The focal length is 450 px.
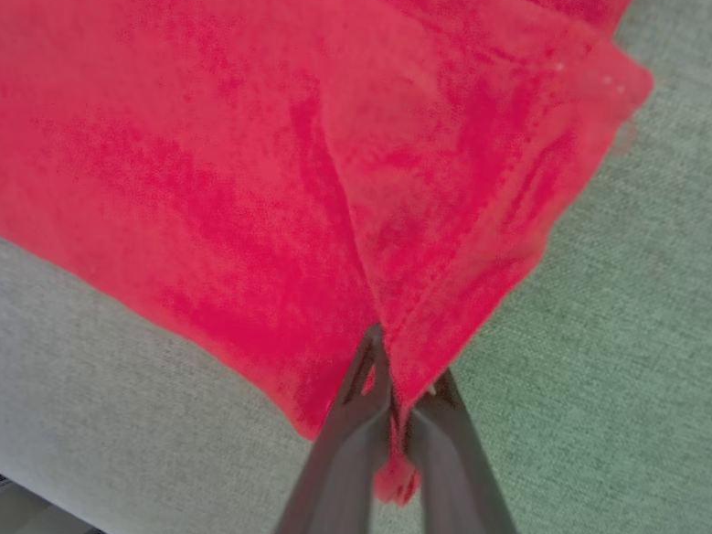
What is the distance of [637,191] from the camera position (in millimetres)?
96

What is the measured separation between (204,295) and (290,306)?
0.025m

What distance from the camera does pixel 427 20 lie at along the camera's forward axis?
0.318ft

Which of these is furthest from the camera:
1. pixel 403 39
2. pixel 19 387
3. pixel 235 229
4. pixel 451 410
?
pixel 19 387

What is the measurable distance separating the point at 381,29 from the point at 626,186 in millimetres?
64

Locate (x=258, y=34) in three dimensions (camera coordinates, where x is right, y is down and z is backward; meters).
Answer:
(-0.023, -0.054, -0.110)

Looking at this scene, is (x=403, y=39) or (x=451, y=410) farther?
(x=403, y=39)

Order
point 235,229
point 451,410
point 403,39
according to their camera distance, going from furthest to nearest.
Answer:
point 235,229, point 403,39, point 451,410

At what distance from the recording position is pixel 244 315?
0.126 m

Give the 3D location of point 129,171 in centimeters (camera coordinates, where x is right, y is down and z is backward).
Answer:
(-6.1, -2.6, -12.7)

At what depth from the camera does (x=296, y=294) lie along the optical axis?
12.1cm

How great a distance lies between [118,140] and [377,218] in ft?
0.246

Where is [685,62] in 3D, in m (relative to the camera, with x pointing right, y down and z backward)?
(0.069, -0.043, -0.089)

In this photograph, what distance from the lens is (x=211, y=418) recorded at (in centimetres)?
13.9

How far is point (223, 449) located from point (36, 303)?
7.7cm

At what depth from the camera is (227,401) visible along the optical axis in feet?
0.448

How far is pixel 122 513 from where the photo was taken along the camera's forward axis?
15.9 centimetres

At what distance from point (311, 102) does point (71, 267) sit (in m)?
0.089

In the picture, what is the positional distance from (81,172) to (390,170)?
0.088 meters

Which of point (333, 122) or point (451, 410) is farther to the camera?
point (333, 122)

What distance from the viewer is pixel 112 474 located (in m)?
0.157

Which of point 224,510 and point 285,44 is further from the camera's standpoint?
point 224,510

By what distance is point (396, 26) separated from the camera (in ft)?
0.324
